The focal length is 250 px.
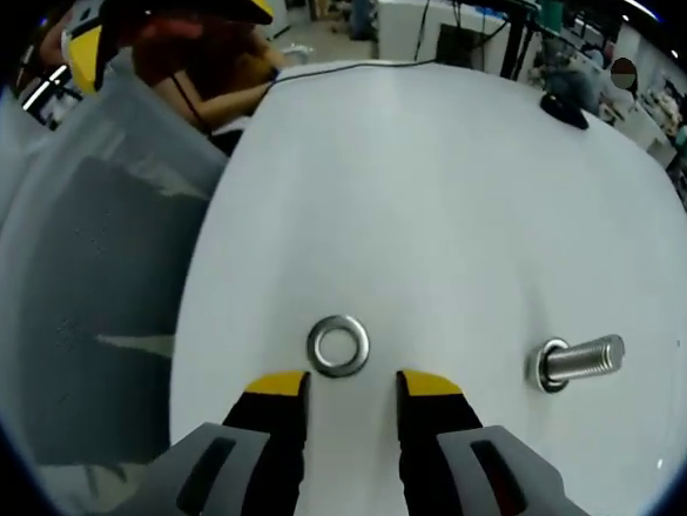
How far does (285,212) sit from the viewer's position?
0.581 feet

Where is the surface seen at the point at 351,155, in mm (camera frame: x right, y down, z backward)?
(7, -86, -198)

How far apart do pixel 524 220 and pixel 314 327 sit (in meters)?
0.175

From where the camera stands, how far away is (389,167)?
0.620 ft

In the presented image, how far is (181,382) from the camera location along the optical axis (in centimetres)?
12.7

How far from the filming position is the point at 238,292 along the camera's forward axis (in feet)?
0.501

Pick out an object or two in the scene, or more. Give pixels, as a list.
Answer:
- bolt (577, 361)

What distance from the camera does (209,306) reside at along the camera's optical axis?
150 millimetres

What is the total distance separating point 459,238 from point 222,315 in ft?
0.544

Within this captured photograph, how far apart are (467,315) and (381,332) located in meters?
0.054

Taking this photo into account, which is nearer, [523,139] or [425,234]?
[425,234]

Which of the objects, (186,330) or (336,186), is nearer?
(186,330)

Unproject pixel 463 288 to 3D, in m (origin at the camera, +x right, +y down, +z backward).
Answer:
(0.074, 0.019, -0.141)

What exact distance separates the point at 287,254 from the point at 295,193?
0.053 m

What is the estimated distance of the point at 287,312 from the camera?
0.144 metres

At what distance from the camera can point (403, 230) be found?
16.2cm

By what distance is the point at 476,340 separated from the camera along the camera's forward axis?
12.6 cm

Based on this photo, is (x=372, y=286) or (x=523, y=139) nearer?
(x=372, y=286)
